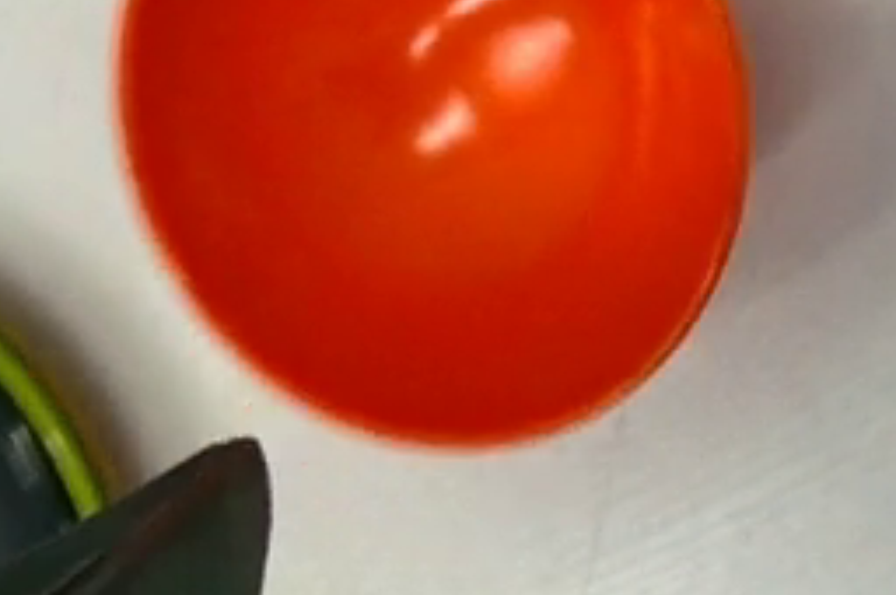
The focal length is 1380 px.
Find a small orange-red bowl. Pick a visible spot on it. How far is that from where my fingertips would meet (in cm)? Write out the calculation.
Where the fingertips would meet: pixel (602, 426), depth ~ 14.9 cm
Small orange-red bowl: pixel (435, 113), depth ~ 26.6 cm
Ahead = object depth - fingertip depth = 26.6 - 14.9 = 11.7 cm
Right of the fingertips ~ -3.3 cm
Down from the fingertips ~ -4.6 cm
Distance = sqrt(ahead**2 + right**2 + down**2) = sqrt(11.7**2 + (-3.3)**2 + (-4.6)**2) = 13.0 cm
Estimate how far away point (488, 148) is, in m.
0.265
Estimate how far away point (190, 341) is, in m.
0.317
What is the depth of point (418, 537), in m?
0.312
